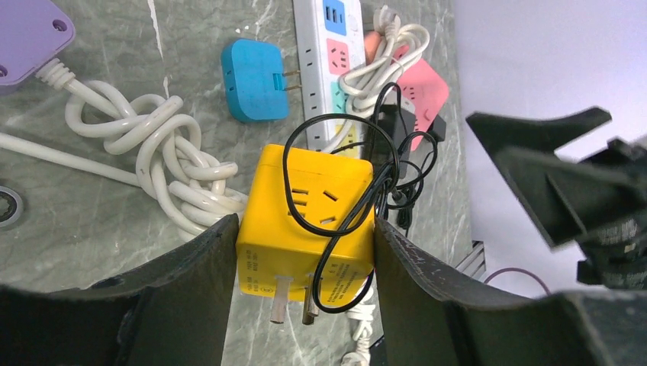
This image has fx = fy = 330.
Prompt: how far away is pixel [245, 99] from the camera in this shot
(A) 0.263 meters
(B) 0.149 meters
Response: A

Prompt: Check if pixel [270, 118] is closer to camera than pixel [35, 25].
(A) No
(B) Yes
Response: A

Prompt: Depth reading at pixel [571, 130]?
(A) 0.208 meters
(B) 0.296 meters
(C) 0.103 meters
(D) 0.147 meters
Response: B

Prompt: Pixel [542, 264] and pixel [31, 132]: which one is nearer to the camera?
(A) pixel [542, 264]
(B) pixel [31, 132]
Response: B

Prompt: dist pixel [517, 133] to pixel [31, 132]?
(A) 0.364 meters
(B) 0.237 meters
Response: A

Prompt: camera to pixel [517, 133] distance pls
(A) 1.025 meters
(B) 0.304 meters
(C) 1.881 meters
(D) 0.559 meters
Response: B

Prompt: If I drew a straight line from pixel [571, 130] to pixel [542, 264], how long would it be?
(A) 0.492 meters
(B) 1.937 meters
(C) 0.977 meters
(D) 3.843 meters
Response: A

